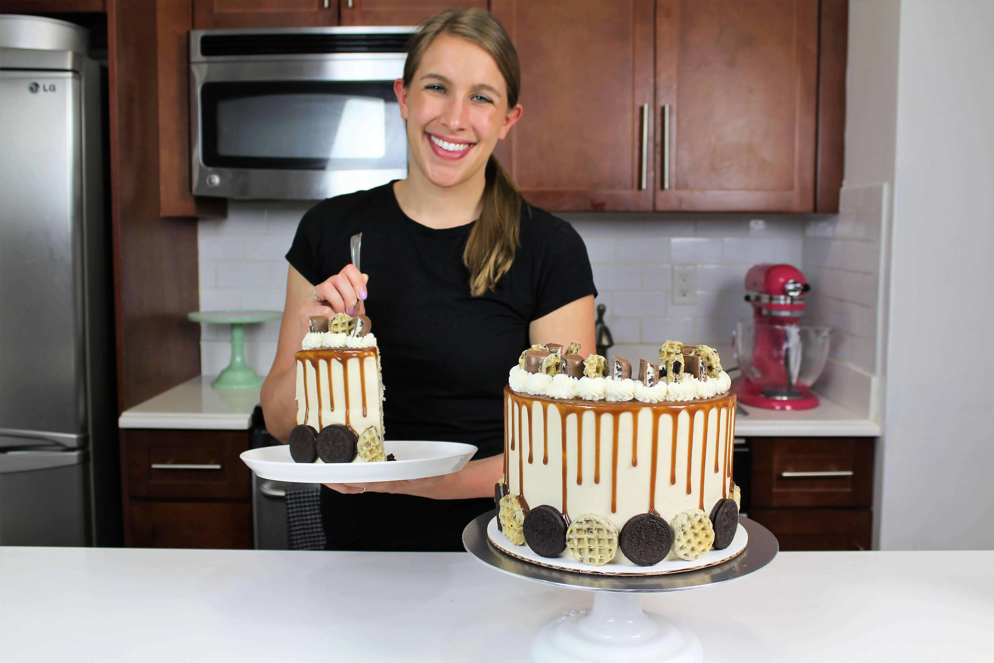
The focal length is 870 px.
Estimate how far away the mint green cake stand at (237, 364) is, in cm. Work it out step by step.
Endpoints: (188, 317), (281, 317)
Actual size ≈ 29.3 cm
Size in the image = 281 - 188 = 93 px
Distance = focal length · actual size / size in the image = 870 · 29.3 / 93 = 274.1 cm
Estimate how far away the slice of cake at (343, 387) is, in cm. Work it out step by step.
Endpoints: (337, 313), (340, 462)
Actual size ≈ 20.3 cm
Size in the image = √((340 - 337)² + (462 - 313)²) = 149 px
Distance = focal length · actual size / size in the image = 870 · 20.3 / 149 = 118.5 cm
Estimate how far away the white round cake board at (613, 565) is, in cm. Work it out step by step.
Endpoints: (489, 539), (746, 547)
Actual size ≈ 26.9 cm
Size in the image = √((746 - 489)² + (547 - 539)²) = 257 px
Distance = focal length · actual size / size in the image = 870 · 26.9 / 257 = 91.1 cm
